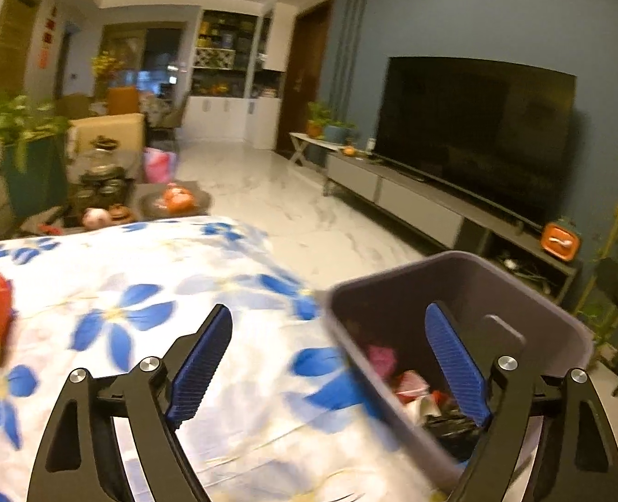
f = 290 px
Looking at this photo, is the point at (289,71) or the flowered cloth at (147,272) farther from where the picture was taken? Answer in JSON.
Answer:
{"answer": "point at (289,71)"}
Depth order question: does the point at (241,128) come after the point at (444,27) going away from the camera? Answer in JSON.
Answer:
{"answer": true}
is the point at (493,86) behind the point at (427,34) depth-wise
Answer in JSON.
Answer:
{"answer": false}
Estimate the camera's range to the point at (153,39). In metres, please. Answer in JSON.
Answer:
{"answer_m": 3.09}
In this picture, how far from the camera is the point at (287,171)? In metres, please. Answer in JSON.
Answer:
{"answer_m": 3.06}
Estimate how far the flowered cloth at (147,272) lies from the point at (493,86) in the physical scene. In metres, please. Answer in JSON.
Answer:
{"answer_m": 1.74}
